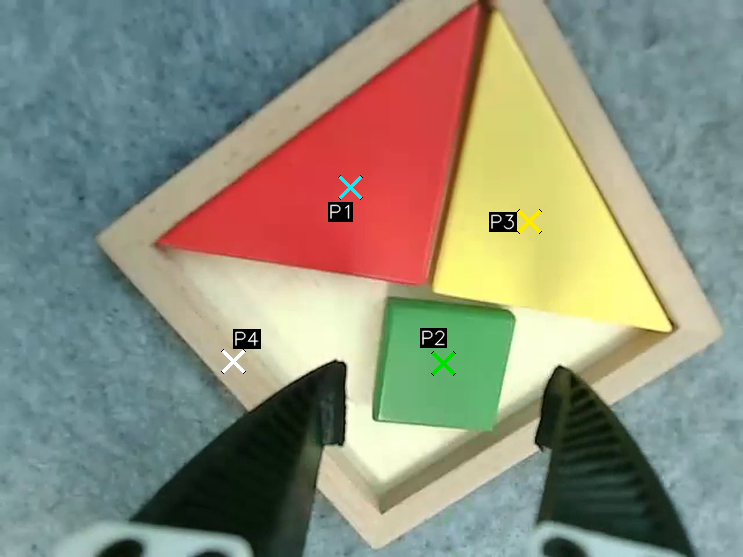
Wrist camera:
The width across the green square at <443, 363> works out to 3.5 cm.
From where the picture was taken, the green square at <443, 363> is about 14.1 cm away.
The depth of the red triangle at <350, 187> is 12.8 cm.
